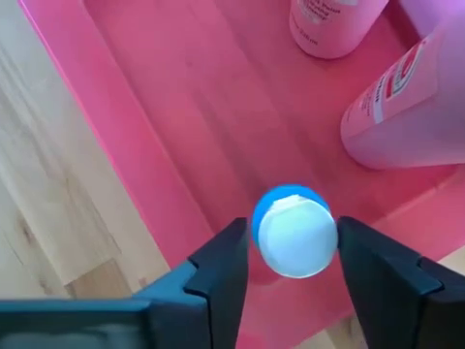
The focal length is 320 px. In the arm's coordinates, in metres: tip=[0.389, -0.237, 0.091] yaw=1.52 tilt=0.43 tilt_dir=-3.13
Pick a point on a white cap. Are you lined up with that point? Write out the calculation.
White cap: pixel (291, 233)
Spot straight below the gripper: (299, 227)
Offset right in the picture ≈ -0.003 m
Offset up in the picture ≈ -0.001 m
Picture right, in the arm's axes = (cos(yaw), sin(yaw)) = (cos(1.52), sin(1.52)) = (0.051, 0.999)
Picture up, in the arm's axes = (-sin(yaw), cos(yaw)) = (-0.999, 0.051)
Move = offset right * picture right + offset up * picture up = -0.003 * (0.051, 0.999) + (-0.001) * (-0.999, 0.051) = (0.001, -0.003) m
Goal = tip + move = (0.389, -0.237) + (0.001, -0.003) = (0.390, -0.240) m
Distance to move = sqrt(0.001^2 + (-0.003)^2) = 0.003 m
Lined up (within 0.02 m)? 0.003 < 0.02, so yes
